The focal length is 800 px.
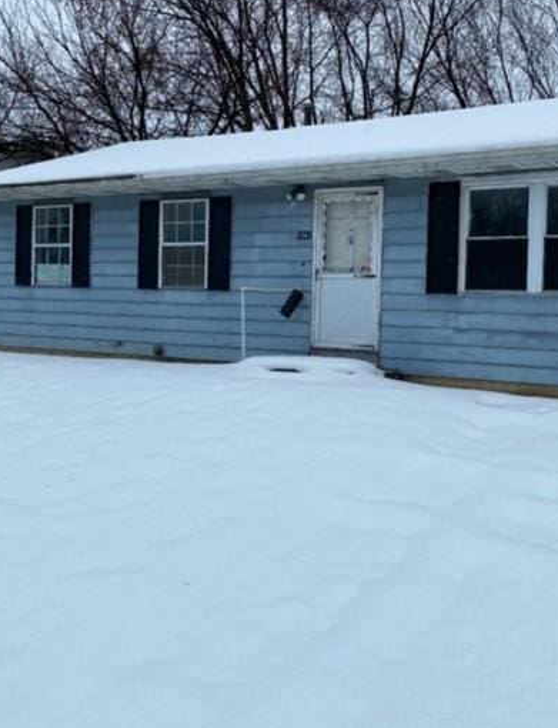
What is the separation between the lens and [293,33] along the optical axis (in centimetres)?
2075

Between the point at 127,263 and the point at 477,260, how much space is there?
4.93 metres

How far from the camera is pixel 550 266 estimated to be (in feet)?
25.7

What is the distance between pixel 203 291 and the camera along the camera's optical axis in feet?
33.8

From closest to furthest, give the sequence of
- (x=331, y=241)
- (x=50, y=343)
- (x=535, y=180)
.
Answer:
(x=535, y=180) < (x=331, y=241) < (x=50, y=343)

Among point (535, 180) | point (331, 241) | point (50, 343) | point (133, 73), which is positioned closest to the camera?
point (535, 180)

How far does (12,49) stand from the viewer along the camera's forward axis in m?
20.3

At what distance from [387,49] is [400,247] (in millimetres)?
13622

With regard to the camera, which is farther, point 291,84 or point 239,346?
point 291,84

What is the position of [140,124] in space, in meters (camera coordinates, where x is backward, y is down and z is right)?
(-20.43, -6.13, -3.54)

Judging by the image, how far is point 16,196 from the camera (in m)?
11.8

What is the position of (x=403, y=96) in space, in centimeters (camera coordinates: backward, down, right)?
(-2028, -691, 321)

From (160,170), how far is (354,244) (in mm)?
2778

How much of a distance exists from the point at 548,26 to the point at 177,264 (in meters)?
14.2

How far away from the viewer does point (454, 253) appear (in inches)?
329

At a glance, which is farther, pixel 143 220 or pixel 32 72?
pixel 32 72

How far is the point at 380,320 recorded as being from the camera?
895cm

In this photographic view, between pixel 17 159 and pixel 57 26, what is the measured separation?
11.5ft

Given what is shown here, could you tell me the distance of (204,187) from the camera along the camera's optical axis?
9933 millimetres

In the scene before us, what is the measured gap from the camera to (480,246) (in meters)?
8.28

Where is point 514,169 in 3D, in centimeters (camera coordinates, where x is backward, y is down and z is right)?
(-777, -193, 233)

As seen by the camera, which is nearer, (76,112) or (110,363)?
(110,363)

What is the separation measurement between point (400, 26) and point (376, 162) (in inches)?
546
